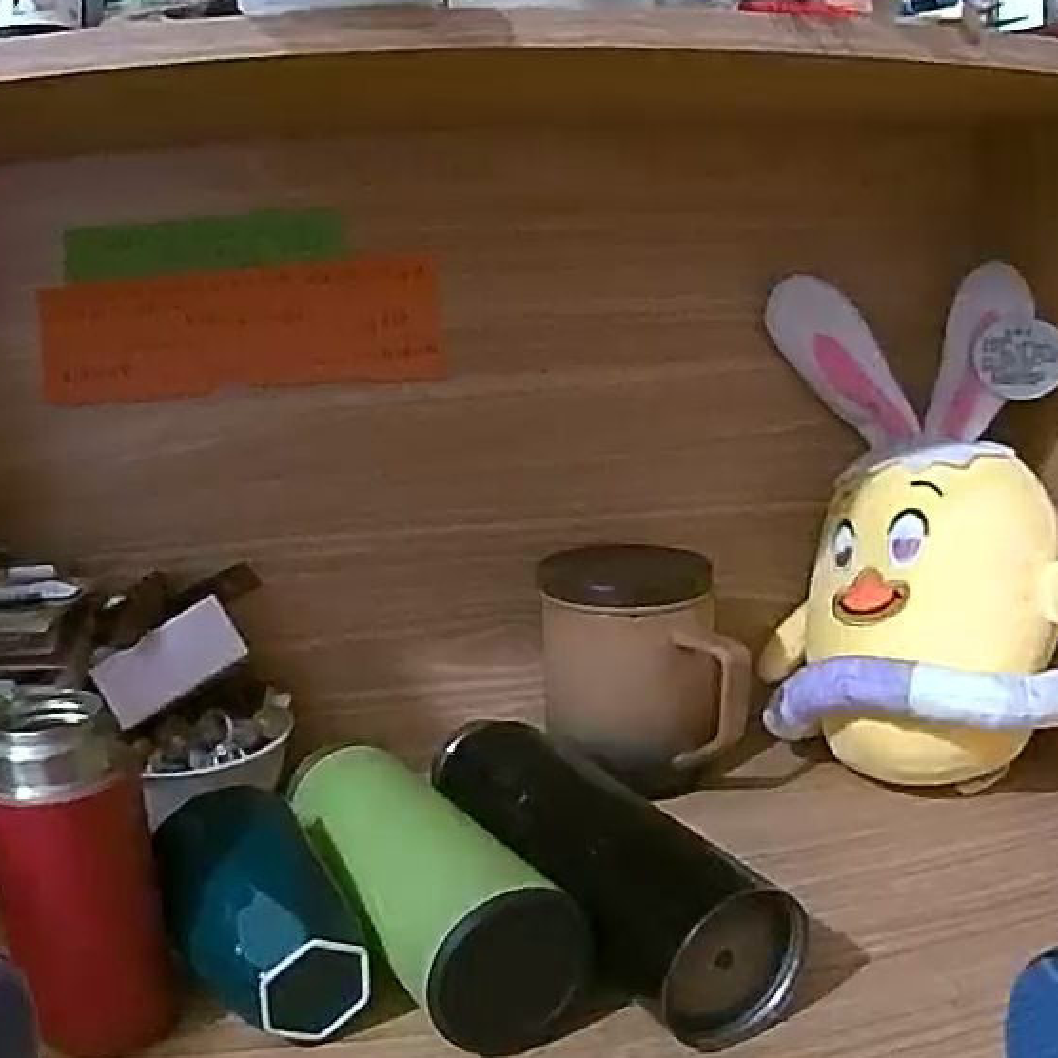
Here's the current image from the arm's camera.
The green cup — how wide is it in reality in metres? Answer in JSON. -> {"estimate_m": 0.057}
